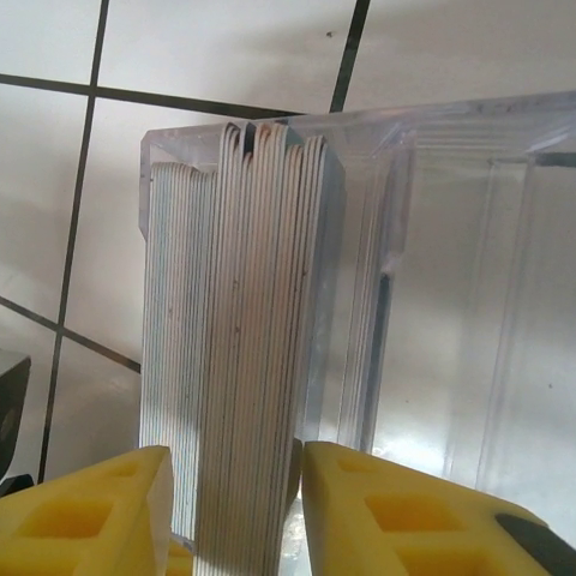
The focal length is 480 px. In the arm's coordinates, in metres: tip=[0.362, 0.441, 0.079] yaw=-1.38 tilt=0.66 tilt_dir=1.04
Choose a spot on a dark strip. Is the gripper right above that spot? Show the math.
Dark strip: pixel (361, 18)
Spot straight below the gripper: (236, 468)
Offset right in the image ≈ 0.011 m
Offset up in the image ≈ 0.109 m
Image right, in the arm's axes = (cos(yaw), sin(yaw)) = (cos(-1.38), sin(-1.38)) = (0.190, -0.982)
Image up, in the arm's axes = (-sin(yaw), cos(yaw)) = (0.982, 0.190)
Move = offset right · image right + offset up · image up = 0.011 · (0.190, -0.982) + 0.109 · (0.982, 0.190) = (0.109, 0.010) m
Target = tip + move = (0.362, 0.441) + (0.109, 0.010) = (0.471, 0.451) m
Length of the move = √(0.109² + 0.010²) = 0.109 m
Lined up (within 0.02 m)? 0.109 ≥ 0.02, so no
